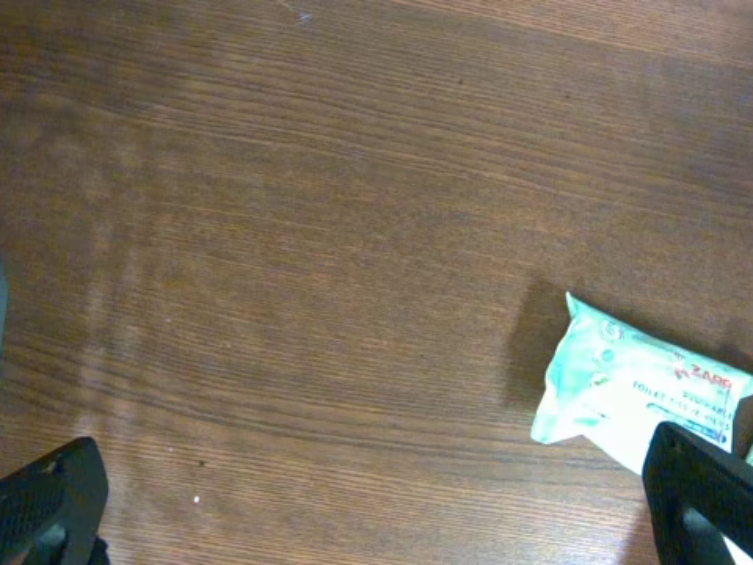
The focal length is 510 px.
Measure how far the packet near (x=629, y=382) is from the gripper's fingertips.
around 219 millimetres
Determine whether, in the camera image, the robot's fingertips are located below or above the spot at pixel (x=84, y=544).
above
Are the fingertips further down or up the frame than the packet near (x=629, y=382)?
down
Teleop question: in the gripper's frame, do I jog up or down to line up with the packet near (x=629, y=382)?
down
